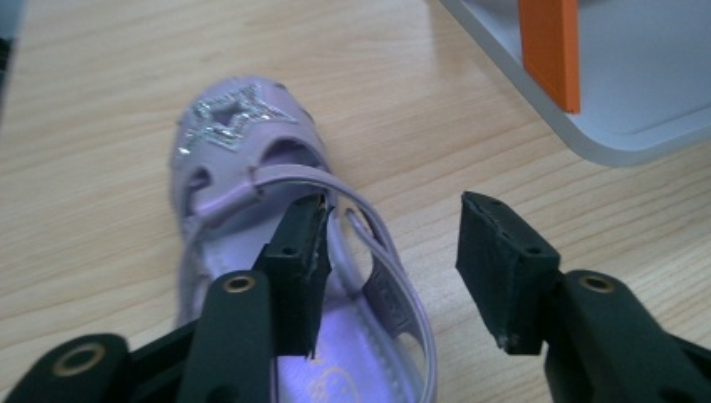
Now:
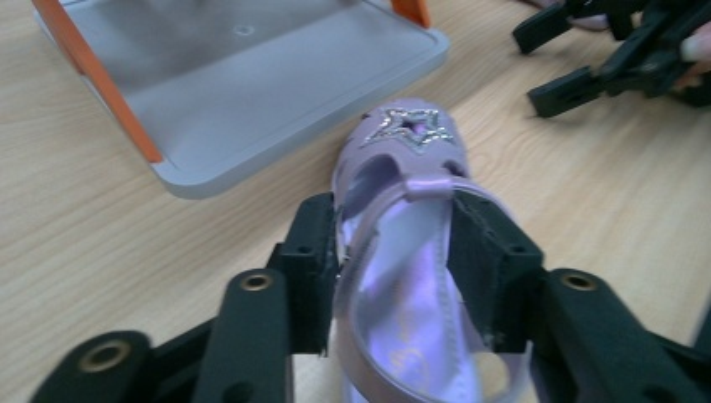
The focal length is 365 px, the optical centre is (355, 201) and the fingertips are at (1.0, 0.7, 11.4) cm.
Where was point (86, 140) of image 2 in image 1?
[464, 71]
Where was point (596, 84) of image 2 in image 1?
out of view
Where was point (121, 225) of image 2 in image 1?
[524, 175]
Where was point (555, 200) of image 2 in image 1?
out of view
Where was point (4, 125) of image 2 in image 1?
[383, 42]
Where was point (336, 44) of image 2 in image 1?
out of view
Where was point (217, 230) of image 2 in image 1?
[642, 211]
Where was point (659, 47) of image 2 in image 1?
out of view
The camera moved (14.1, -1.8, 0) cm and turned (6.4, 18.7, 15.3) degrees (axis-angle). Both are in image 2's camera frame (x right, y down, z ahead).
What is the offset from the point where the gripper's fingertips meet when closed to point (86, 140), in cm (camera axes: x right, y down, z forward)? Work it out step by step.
In image 1: (464, 71)
Lens distortion: small
With the camera's turn undone = (464, 71) rotated by (-6.4, -18.7, -15.3) degrees = (311, 111)
Disparity in x = 311 - 86 = 225 px
Pixels from centre = 311 - 355 = -44 px
Depth = (focal length * move right - pixels from centre * move ahead) / disparity = (365 * 14.1 - (-44) * 0) / 225 = (5146.5 - 0) / 225 = 5146.5 / 225 = 22.9 cm
Right of the camera: about -17.1 cm
Down from the camera: about -3.9 cm
Offset = (right, down, depth) - fingertips = (-17.1, -3.9, 22.9) - (1.0, 0.7, 11.4) = (-18.1, -4.6, 11.5) cm
Would closing now pinch that exact spot? no
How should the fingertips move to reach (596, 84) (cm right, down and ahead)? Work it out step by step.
In image 1: out of view, so can't triangulate
Estimated depth: about 22.9 cm
Right of the camera = (x - centre x) * depth / focal length = (596 - 355) * 22.9 / 365 = 15.1 cm
Down from the camera = (y - centre y) * depth / focal length = (84 - 201) * 22.9 / 365 = -7.3 cm
Offset = (right, down, depth) - fingertips = (15.1, -7.3, 22.9) - (1.0, 0.7, 11.4) = (14.1, -8.0, 11.5) cm
Would closing now pinch that exact spot? no
